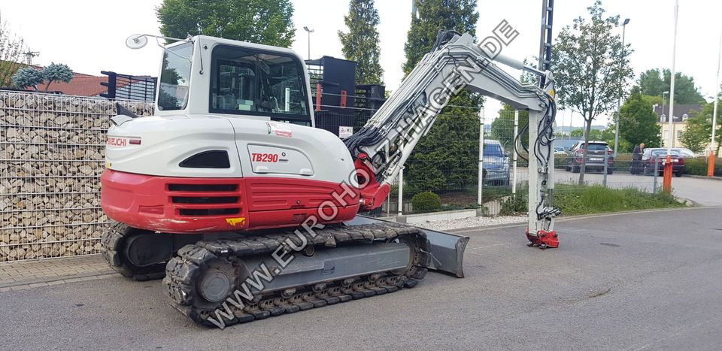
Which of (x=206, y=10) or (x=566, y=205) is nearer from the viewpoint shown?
(x=566, y=205)

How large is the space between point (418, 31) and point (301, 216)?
11346mm

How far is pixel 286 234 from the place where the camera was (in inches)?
225

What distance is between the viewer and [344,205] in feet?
20.1

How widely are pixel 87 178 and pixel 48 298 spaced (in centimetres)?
229

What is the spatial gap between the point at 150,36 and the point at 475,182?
9156 millimetres

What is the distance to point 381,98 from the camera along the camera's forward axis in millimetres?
12133

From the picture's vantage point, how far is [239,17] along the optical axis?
106 ft

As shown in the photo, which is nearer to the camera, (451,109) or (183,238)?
(183,238)

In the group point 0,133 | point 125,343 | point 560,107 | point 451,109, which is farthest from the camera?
point 560,107

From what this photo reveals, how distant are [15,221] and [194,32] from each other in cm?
2896

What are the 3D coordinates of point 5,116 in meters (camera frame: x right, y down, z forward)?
(-4.70, -0.78, 7.14)

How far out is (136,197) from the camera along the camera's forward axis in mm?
5074

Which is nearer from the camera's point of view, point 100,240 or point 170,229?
point 170,229

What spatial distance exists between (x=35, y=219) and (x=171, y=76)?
3.20 meters

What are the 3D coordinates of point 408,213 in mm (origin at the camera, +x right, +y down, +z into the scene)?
(1028, 839, 11805)

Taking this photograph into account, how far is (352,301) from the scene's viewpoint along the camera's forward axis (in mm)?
6070

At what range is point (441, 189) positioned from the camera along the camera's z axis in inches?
503

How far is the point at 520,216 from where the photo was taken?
13.1 m

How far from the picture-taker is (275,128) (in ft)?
17.8

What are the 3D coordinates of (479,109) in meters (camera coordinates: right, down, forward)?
(2.96, -1.65, 13.49)

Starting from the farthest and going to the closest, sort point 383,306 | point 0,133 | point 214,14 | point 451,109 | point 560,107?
point 214,14
point 560,107
point 451,109
point 0,133
point 383,306

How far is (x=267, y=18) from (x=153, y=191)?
103 ft
